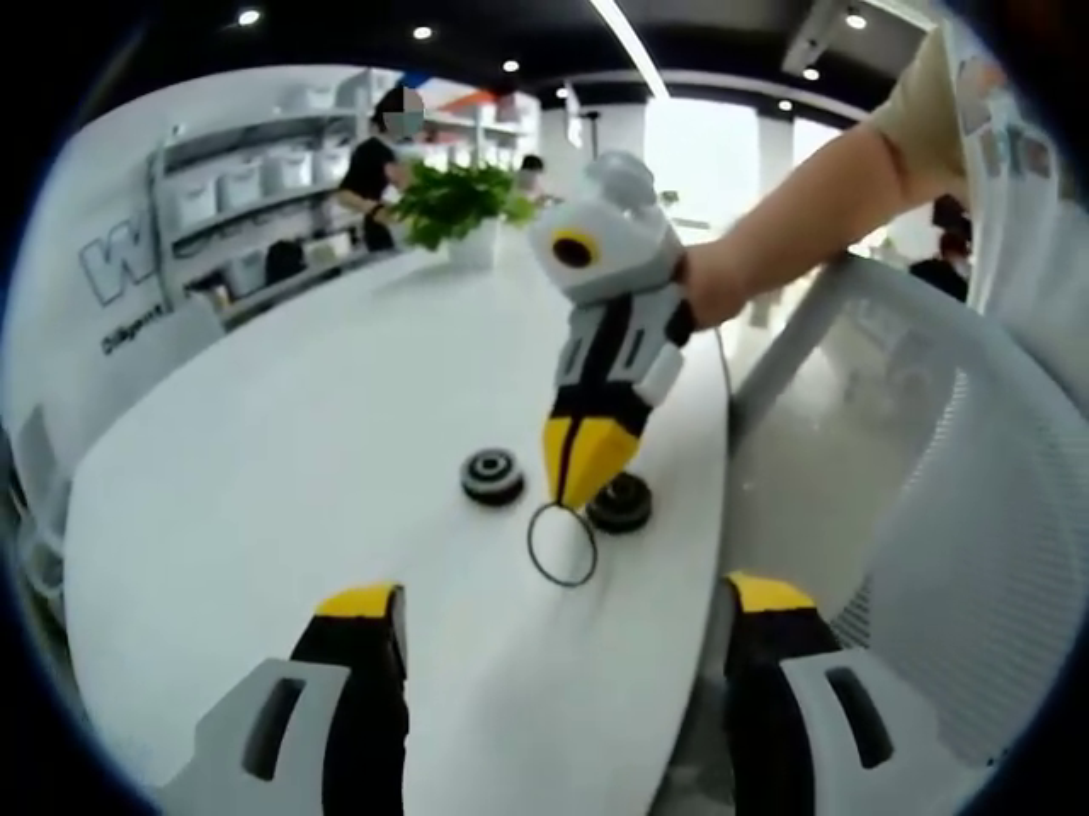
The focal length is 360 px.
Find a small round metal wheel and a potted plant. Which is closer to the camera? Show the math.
Small round metal wheel: pixel (494, 480), depth ≈ 23.2 cm
Potted plant: pixel (455, 208), depth ≈ 71.7 cm
Comparison: 23.2 < 71.7
Closer to the camera: small round metal wheel
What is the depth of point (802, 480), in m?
0.285
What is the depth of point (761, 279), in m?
0.224
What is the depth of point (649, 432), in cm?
29.5
